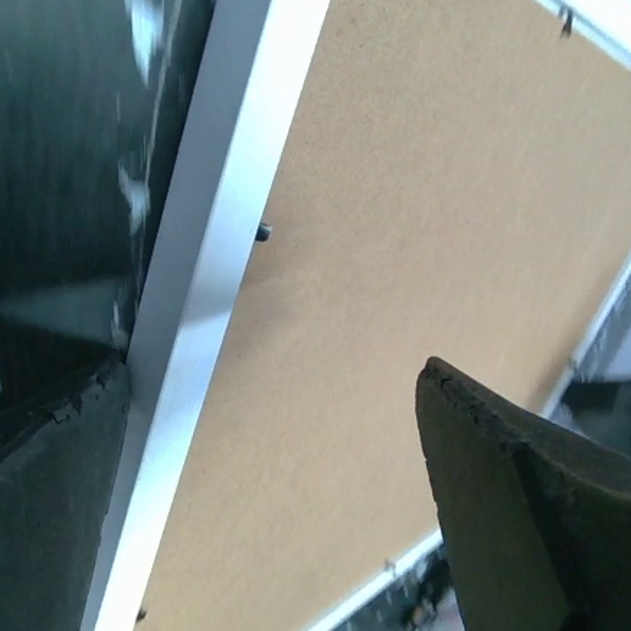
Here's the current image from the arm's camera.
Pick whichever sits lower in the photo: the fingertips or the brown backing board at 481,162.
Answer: the fingertips
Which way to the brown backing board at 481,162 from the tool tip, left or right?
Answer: right
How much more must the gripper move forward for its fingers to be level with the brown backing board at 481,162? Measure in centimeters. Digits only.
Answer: 9.3
